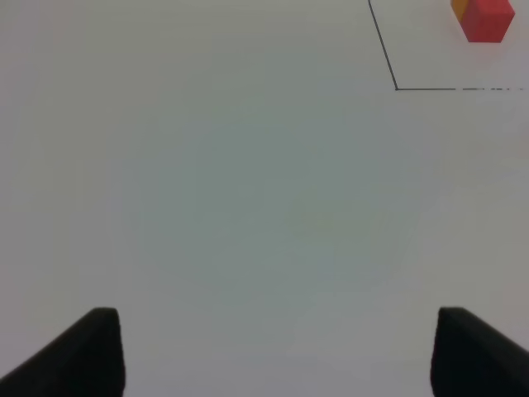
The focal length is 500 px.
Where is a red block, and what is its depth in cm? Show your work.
Pixel: (488, 18)
Endpoints: (461, 21), (510, 21)
Apparent size = 510 - 461 = 49 px
Actual size ≈ 5.3 cm
Distance from the camera = focal length × actual size / apparent size = 500 × 5.3 / 49 = 54.1 cm
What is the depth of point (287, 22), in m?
0.587
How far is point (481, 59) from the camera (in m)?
0.565
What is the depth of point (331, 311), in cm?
37.0
